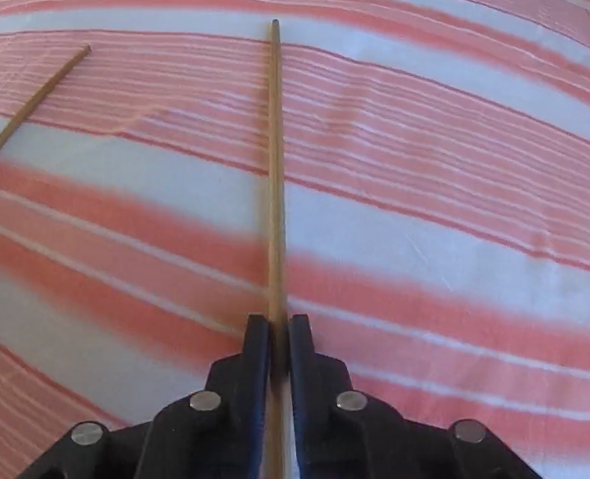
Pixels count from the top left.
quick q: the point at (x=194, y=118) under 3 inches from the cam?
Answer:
No
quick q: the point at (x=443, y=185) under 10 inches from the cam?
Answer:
Yes
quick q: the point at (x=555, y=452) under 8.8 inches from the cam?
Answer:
Yes
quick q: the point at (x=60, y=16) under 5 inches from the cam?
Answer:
No
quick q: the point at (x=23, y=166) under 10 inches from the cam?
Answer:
Yes
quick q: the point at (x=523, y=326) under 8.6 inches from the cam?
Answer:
Yes
